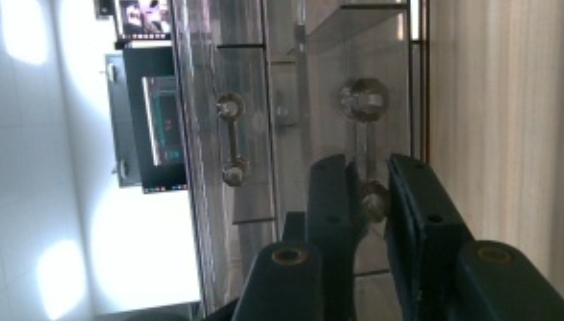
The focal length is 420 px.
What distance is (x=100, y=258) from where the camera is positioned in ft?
12.930

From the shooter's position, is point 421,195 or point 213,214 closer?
point 421,195

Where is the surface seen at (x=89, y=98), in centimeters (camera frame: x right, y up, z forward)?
(-160.6, 51.6, 369.6)

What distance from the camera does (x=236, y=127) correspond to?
0.171m

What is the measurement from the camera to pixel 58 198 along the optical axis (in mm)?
3656

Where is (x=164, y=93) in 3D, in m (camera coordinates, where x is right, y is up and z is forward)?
(-0.477, 0.275, 1.773)

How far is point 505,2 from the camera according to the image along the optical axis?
12.4 centimetres

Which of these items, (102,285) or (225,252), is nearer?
(225,252)

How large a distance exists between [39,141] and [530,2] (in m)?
3.869

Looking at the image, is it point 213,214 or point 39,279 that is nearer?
point 213,214

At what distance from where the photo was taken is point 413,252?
76 millimetres

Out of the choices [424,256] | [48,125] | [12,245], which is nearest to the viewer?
[424,256]

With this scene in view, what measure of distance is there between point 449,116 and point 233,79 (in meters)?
0.088

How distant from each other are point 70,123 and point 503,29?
4.040 metres

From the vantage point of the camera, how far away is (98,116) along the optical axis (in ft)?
12.233

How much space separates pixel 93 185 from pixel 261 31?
400.6 centimetres

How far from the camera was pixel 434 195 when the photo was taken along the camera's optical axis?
0.080 metres

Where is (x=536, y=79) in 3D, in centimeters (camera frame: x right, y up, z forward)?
(7.4, 2.4, 11.4)

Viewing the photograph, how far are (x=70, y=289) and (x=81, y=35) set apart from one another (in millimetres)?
2135

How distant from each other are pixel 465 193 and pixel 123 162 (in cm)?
415.8

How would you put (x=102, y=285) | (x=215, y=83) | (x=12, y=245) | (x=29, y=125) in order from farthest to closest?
1. (x=102, y=285)
2. (x=29, y=125)
3. (x=12, y=245)
4. (x=215, y=83)

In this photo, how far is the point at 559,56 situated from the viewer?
0.104 meters

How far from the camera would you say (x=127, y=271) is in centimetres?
399.7
